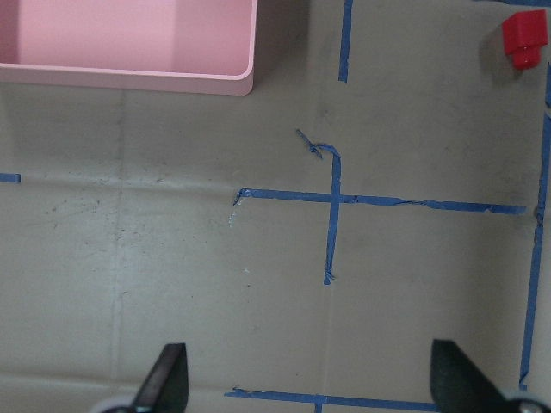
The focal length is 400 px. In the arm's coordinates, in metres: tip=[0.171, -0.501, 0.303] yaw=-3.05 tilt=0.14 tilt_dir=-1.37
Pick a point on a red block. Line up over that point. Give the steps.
Red block: pixel (525, 29)
Spot straight below the gripper: (293, 262)
Error right in the picture ≈ 0.254 m
Error up in the picture ≈ 0.247 m
Picture right, in the arm's axes = (cos(yaw), sin(yaw)) = (cos(-3.05), sin(-3.05)) = (-0.996, -0.091)
Picture up, in the arm's axes = (-sin(yaw), cos(yaw)) = (0.091, -0.996)
Move = error right × picture right + error up × picture up = 0.254 × (-0.996, -0.091) + 0.247 × (0.091, -0.996) = (-0.231, -0.269) m
New position = tip + move = (0.171, -0.501) + (-0.231, -0.269) = (-0.060, -0.770) m
Length of the move = √((-0.231)² + (-0.269)²) = 0.355 m
Lined up already (within 0.02 m)? 0.355 ≥ 0.02, so no
